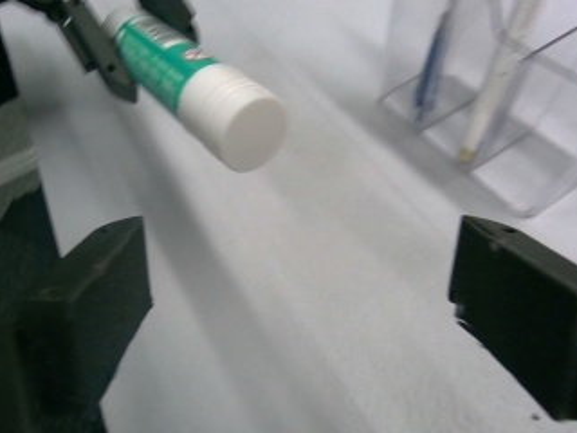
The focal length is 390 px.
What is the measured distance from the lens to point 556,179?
226mm

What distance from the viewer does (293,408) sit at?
183 millimetres

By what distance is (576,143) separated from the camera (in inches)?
6.86

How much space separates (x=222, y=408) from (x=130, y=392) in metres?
0.049

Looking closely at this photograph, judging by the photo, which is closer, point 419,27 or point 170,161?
point 419,27

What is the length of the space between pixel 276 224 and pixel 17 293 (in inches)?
6.54

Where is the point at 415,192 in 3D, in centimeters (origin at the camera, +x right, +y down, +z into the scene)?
(7.6, -1.5, 24.1)

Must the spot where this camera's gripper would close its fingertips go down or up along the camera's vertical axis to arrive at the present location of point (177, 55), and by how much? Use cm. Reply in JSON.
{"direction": "up", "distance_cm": 6.4}

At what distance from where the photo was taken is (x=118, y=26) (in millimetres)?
156

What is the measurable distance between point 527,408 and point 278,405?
11.0cm

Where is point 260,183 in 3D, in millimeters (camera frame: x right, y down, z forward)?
(-18, -22, 254)

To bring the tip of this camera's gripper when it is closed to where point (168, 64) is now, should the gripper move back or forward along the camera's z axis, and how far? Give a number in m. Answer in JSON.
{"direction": "forward", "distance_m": 0.018}

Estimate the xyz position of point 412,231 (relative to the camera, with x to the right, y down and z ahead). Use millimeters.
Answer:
(70, 9, 227)

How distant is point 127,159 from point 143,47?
0.148m

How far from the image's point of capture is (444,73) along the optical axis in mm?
220

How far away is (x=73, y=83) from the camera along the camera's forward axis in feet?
1.066

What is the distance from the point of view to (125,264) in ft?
0.261

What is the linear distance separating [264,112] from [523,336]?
0.085m

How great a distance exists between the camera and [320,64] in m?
0.310

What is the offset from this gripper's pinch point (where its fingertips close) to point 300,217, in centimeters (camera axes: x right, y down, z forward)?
(0.5, -0.8, 12.5)

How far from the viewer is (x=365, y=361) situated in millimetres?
192

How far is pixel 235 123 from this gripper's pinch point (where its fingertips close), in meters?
0.040

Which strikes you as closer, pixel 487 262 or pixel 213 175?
pixel 487 262

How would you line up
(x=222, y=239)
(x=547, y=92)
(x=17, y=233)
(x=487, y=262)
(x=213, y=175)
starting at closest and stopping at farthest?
1. (x=487, y=262)
2. (x=547, y=92)
3. (x=222, y=239)
4. (x=213, y=175)
5. (x=17, y=233)

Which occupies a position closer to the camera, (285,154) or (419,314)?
(419,314)

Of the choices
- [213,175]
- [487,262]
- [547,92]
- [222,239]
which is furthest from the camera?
[213,175]

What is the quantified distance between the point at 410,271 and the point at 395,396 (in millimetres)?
64
